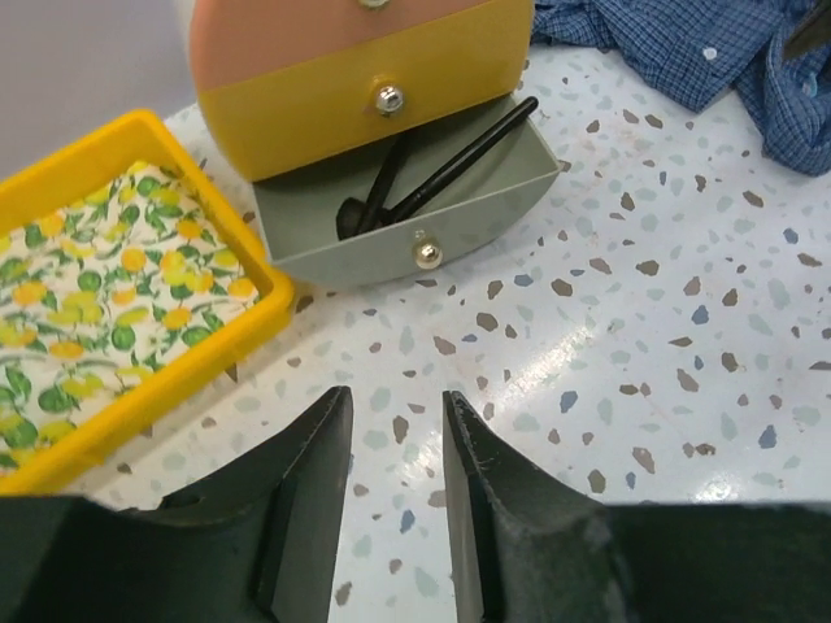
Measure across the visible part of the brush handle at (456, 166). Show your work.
Actual size ≈ 14.2 cm
Endpoints: (391, 221), (536, 99)
Size in pixels = √((536 - 391)² + (221 - 99)²) = 189 px
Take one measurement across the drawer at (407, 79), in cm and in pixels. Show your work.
Actual size ≈ 22.5 cm
Endpoints: (214, 139), (527, 43)
Size in pixels = √((527 - 214)² + (139 - 43)²) = 327 px
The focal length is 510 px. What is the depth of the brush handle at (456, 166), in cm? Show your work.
Distance from the camera = focal length × actual size / size in pixels = 510 × 14.2 / 189 = 38.3 cm
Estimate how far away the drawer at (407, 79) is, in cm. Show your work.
Distance from the camera = focal length × actual size / size in pixels = 510 × 22.5 / 327 = 35.1 cm
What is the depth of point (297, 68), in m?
0.30
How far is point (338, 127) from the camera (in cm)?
34.7
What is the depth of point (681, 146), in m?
0.48
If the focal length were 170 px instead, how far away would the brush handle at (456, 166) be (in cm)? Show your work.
Distance from the camera = focal length × actual size / size in pixels = 170 × 14.2 / 189 = 12.8 cm
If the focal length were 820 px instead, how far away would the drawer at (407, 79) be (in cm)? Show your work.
Distance from the camera = focal length × actual size / size in pixels = 820 × 22.5 / 327 = 56.4 cm
